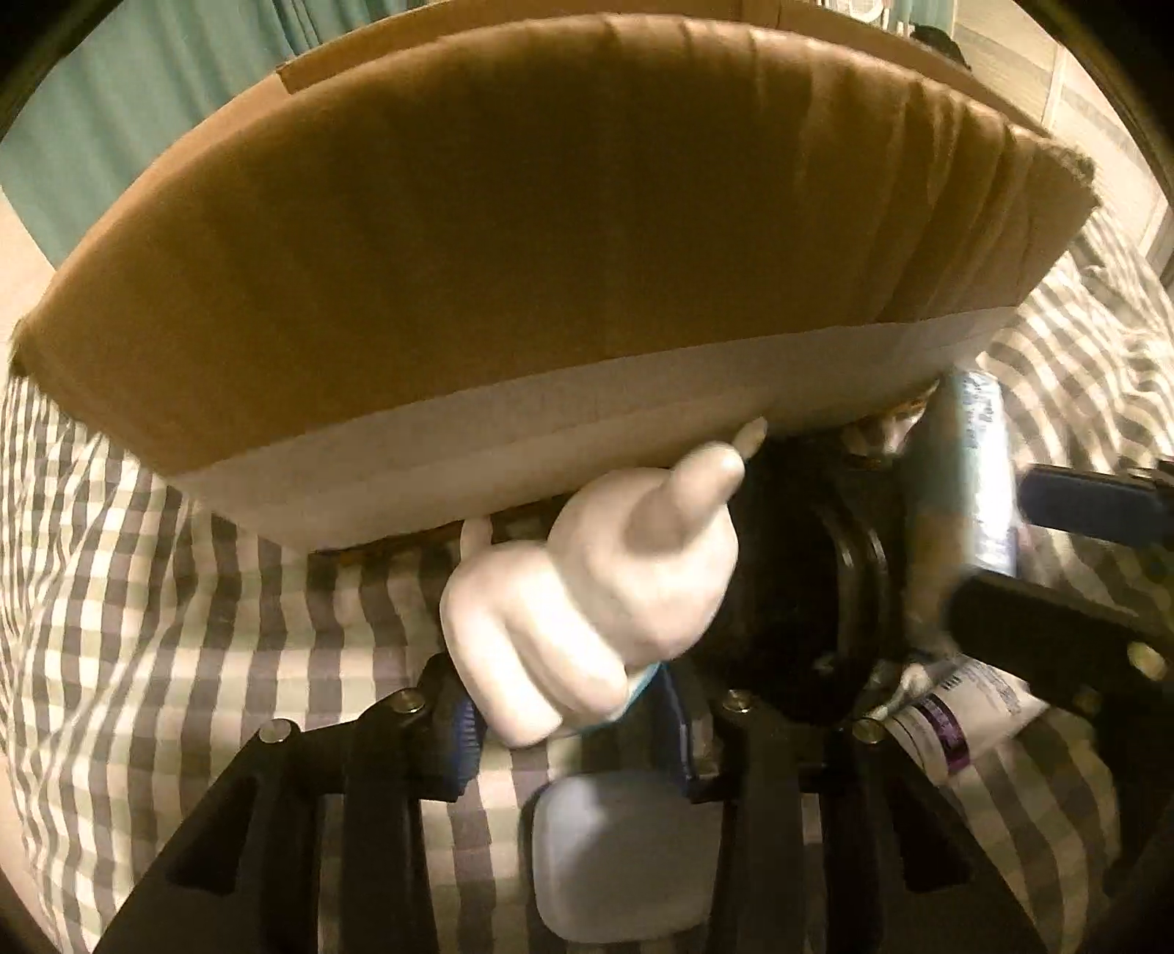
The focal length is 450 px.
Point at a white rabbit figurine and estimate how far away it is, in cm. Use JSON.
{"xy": [556, 627], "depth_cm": 7.9}
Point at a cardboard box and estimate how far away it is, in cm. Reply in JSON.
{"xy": [486, 256], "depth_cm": 3.8}
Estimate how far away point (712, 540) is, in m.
0.078
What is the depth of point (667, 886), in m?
0.075
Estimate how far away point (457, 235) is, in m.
0.035
